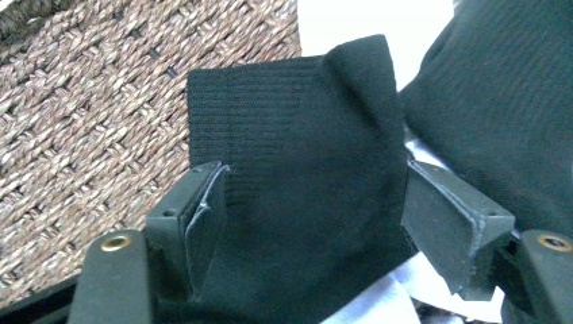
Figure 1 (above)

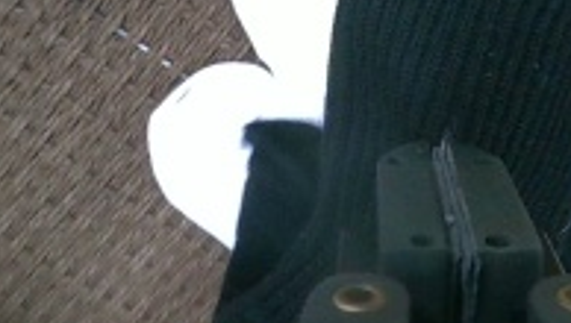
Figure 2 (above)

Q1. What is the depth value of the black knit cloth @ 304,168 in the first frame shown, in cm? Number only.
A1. 12.5

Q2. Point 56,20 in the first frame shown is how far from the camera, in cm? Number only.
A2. 13.6

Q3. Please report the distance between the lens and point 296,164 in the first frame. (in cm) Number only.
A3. 12.5

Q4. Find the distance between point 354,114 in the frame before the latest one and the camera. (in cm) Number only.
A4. 11.8

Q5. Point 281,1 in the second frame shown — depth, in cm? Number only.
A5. 30.0

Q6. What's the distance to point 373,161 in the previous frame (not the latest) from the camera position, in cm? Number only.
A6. 11.3

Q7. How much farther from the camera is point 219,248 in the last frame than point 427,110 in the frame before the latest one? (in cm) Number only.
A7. 22.2

